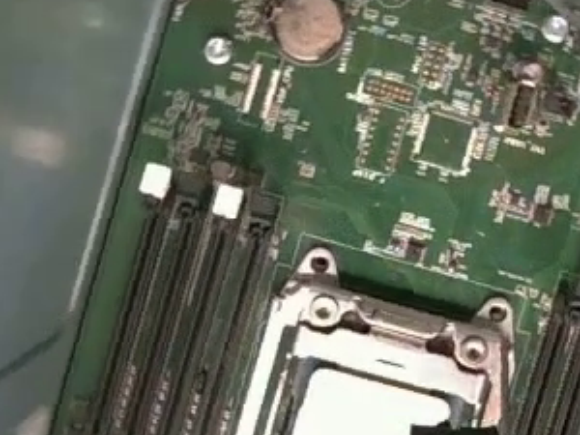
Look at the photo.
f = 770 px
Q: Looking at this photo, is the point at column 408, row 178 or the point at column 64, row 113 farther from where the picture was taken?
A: point at column 408, row 178
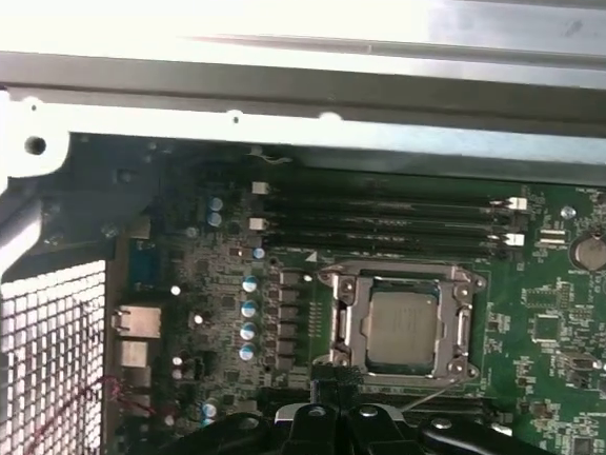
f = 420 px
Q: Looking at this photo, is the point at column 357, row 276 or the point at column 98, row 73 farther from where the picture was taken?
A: point at column 357, row 276
